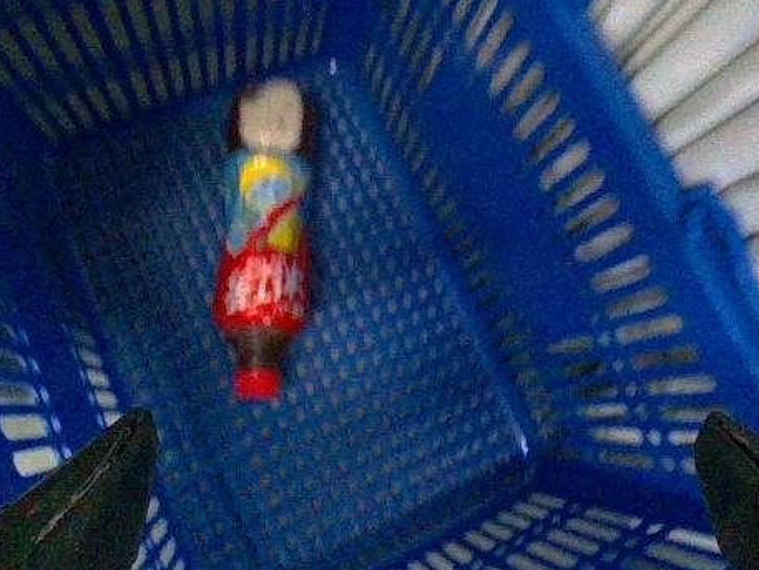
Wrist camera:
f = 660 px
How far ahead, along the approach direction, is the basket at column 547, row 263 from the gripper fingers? about 271 mm
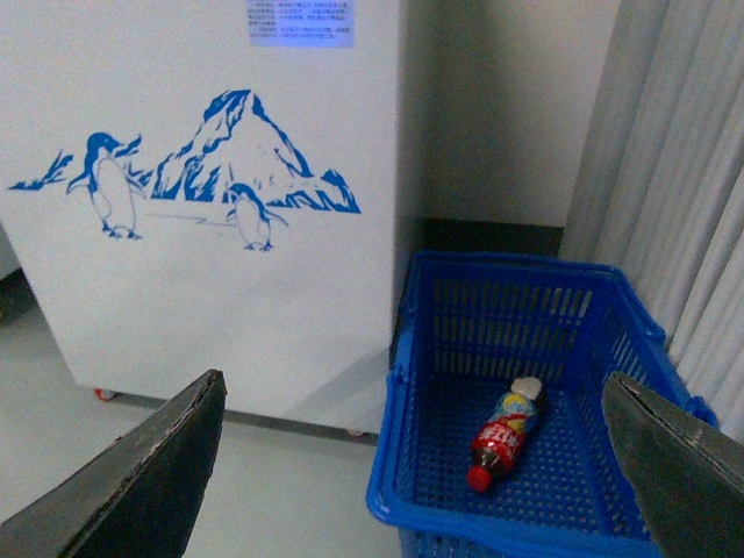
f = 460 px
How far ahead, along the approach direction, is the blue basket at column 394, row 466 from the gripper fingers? about 217 mm
